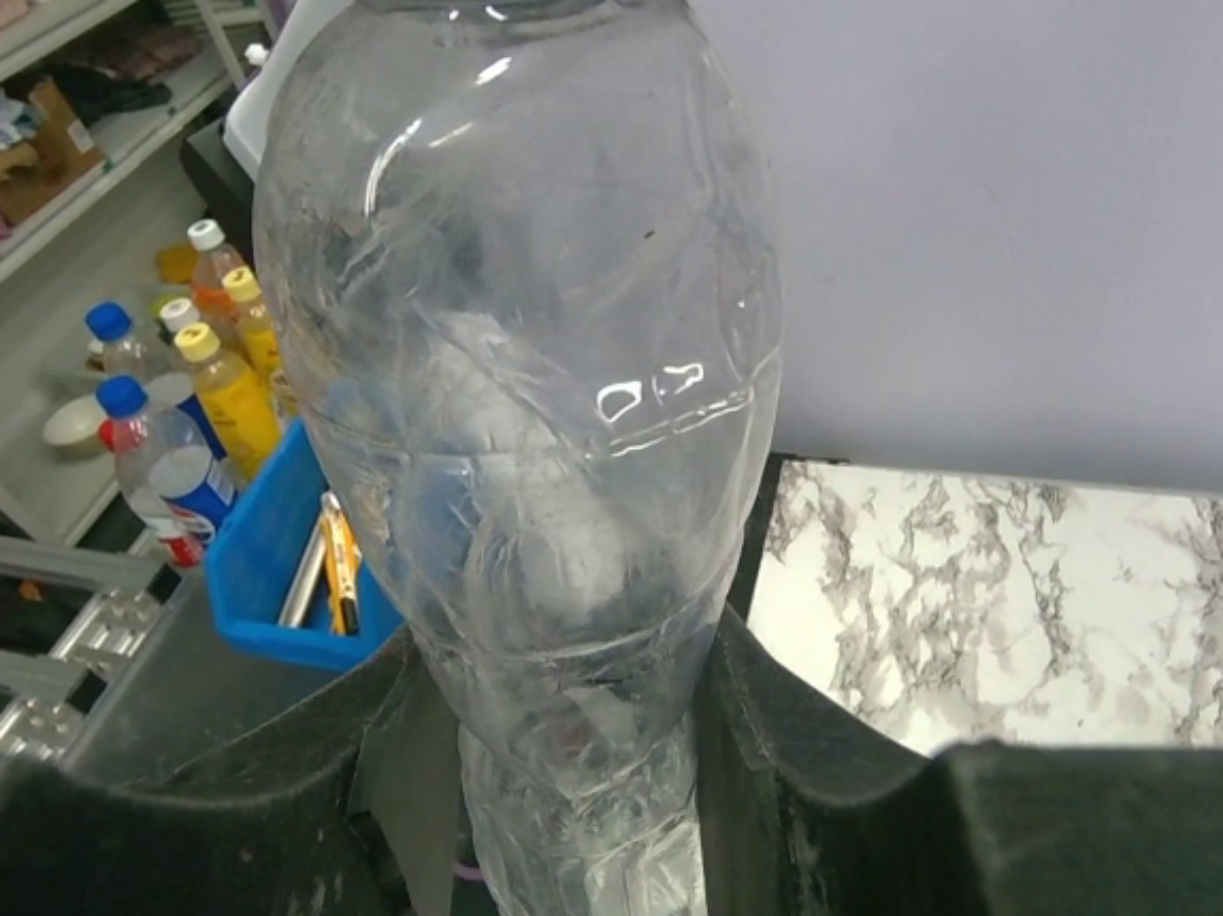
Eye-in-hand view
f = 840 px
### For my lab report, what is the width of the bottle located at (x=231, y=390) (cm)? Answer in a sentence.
The bottle located at (x=231, y=390) measures 5.1 cm across.

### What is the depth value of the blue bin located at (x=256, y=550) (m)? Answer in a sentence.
The depth of the blue bin located at (x=256, y=550) is 0.706 m.

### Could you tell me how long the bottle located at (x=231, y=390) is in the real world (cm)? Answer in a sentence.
Judging from the image, the bottle located at (x=231, y=390) is about 12.5 cm long.

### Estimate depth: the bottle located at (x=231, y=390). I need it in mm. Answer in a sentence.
Relative to the camera, the bottle located at (x=231, y=390) sits at a depth of 707 mm.

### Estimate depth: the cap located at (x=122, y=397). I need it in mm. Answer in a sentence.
Measured from the camera, the cap located at (x=122, y=397) is 627 mm away.

